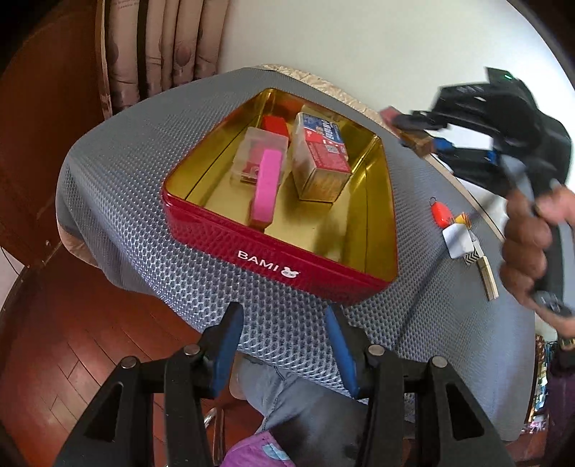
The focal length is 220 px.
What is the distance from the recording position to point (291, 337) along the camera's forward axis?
164 millimetres

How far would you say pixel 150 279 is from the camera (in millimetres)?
170

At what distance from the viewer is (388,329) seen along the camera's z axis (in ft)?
0.619

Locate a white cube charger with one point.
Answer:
(457, 241)

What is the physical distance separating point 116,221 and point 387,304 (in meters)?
0.288

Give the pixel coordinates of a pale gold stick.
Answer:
(488, 277)

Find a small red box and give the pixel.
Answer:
(275, 124)

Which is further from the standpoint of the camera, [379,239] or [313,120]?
[313,120]

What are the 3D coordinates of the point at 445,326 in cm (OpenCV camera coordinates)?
(20.2, 10.2, 21.2)

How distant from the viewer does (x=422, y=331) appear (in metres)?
0.199

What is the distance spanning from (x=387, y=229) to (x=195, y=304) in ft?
0.589

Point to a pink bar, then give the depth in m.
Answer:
(266, 189), 0.174 m

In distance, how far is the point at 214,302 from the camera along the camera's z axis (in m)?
0.164

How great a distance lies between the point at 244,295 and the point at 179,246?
0.234 feet

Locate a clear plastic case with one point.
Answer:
(261, 153)

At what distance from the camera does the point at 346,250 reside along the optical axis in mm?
223

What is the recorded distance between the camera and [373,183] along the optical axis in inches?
9.96

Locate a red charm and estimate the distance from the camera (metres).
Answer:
(441, 214), 0.304 metres

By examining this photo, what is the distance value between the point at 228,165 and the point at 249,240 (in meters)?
0.131

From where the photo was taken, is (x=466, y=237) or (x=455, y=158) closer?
(x=455, y=158)

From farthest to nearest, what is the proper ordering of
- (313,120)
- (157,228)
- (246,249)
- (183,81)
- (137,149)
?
(183,81) > (313,120) > (137,149) > (157,228) > (246,249)

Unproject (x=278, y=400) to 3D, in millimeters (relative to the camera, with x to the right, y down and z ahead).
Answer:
(-8, 184, 217)

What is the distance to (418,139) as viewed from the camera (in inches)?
7.14
